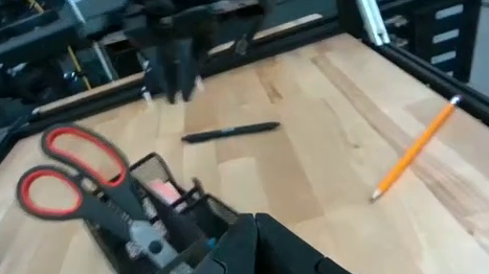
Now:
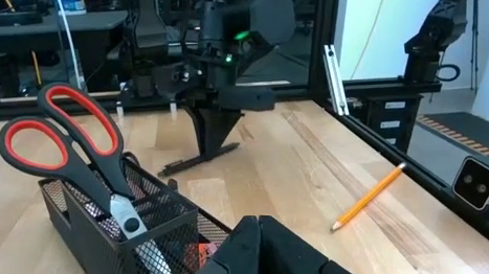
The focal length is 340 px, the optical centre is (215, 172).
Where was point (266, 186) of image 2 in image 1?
[299, 156]
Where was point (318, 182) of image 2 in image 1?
[356, 140]
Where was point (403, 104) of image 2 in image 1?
[460, 7]
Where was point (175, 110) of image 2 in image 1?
[201, 82]
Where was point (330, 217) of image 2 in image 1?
[369, 183]
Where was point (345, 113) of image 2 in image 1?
[384, 41]
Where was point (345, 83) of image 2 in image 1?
[382, 2]
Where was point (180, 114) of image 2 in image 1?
[206, 85]
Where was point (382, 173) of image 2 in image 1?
[431, 114]
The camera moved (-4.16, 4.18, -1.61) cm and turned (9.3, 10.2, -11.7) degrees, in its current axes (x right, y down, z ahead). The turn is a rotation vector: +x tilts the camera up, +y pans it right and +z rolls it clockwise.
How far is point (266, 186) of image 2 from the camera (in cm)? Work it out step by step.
Match in image 1: (299, 156)
Lens distortion: small
Without the rotation = (299, 156) rotated by (-9.3, -10.2, 11.7) degrees = (233, 222)
Parallax in y = 222 − 186 = 36 px
Pixels from centre = 222 − 172 = 50 px
Depth = (focal length × move down − pixels from centre × move ahead) ÷ parallax = (340 × 4.18 − 50 × (-1.61)) ÷ 36 = (1421.2 − (-80.5)) ÷ 36 = 1501.7 ÷ 36 = 41.7 cm
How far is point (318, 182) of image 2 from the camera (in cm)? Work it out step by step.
Match in image 1: (356, 140)
Lens distortion: small
Without the rotation = (356, 140) rotated by (-9.3, -10.2, 11.7) degrees = (288, 217)
Parallax in y = 217 − 182 = 35 px
Pixels from centre = 217 − 172 = 45 px
Depth = (focal length × move down − pixels from centre × move ahead) ÷ parallax = (340 × 4.18 − 45 × (-1.61)) ÷ 35 = (1421.2 − (-72.45)) ÷ 35 = 1493.65 ÷ 35 = 42.7 cm
